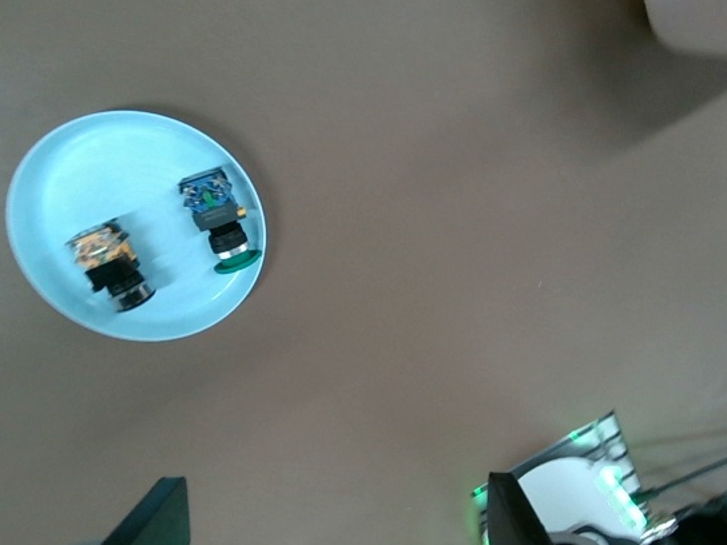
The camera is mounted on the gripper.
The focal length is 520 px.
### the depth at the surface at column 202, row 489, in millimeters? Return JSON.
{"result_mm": 522}

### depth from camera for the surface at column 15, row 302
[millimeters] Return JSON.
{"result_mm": 418}

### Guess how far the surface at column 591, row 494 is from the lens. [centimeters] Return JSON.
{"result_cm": 58.7}

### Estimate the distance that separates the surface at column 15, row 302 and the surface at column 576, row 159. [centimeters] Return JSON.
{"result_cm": 49.3}

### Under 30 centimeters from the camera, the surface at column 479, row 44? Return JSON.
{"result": false}

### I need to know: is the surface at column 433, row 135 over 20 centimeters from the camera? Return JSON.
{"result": true}

